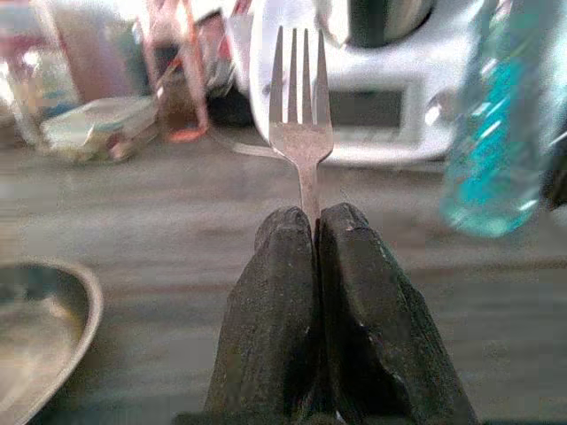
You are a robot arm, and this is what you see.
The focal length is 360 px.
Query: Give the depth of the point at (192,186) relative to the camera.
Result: Roughly 408 mm
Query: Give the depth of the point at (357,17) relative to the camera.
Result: Roughly 391 mm
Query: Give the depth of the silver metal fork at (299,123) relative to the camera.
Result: Roughly 130 mm
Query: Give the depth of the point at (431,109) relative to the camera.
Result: Roughly 389 mm
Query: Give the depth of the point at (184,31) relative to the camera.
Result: Roughly 505 mm
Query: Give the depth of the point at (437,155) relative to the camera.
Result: Roughly 380 mm
